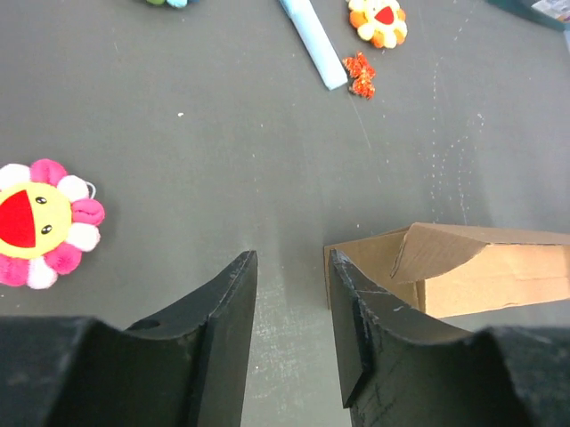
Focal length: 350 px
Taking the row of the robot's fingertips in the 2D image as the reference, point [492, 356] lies below it.
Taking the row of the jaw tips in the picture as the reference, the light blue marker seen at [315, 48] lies above it.
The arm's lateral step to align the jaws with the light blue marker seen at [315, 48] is 20 millimeters right.
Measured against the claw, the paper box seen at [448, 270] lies right.
